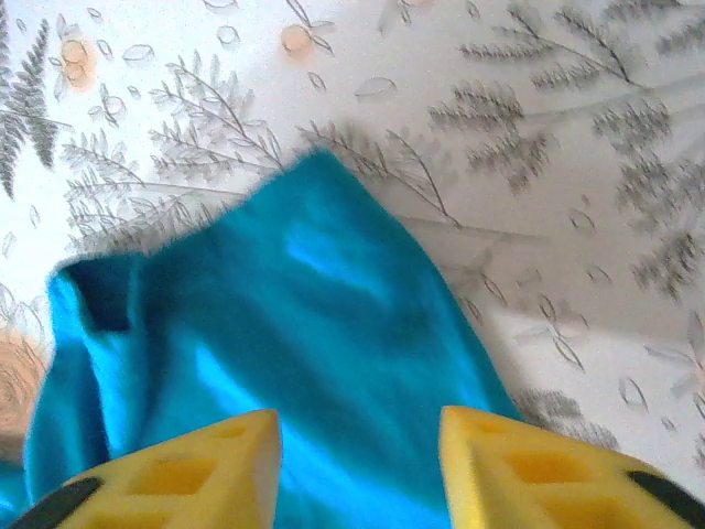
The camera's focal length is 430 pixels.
Operator: Out of the surface at column 324, row 473 and the surface at column 494, row 483, which one is the farther away?
Robot: I think the surface at column 324, row 473.
Operator: How far apart, point to point, are the surface at column 75, row 401 and the surface at column 494, row 483?
Robot: ~138 mm
Operator: What depth would a depth sensor at the camera report for the surface at column 75, row 401?
Robot: About 140 mm from the camera.
